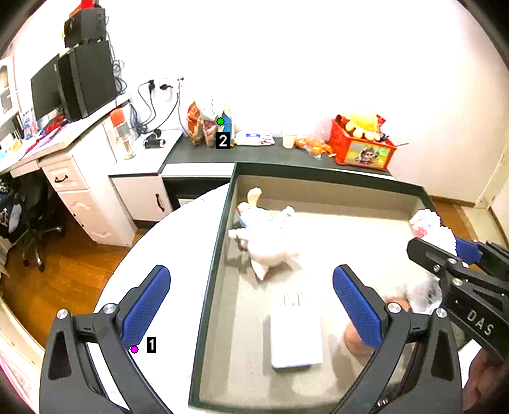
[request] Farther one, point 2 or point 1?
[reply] Point 2
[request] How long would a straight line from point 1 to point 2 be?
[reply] Roughly 92.4 centimeters
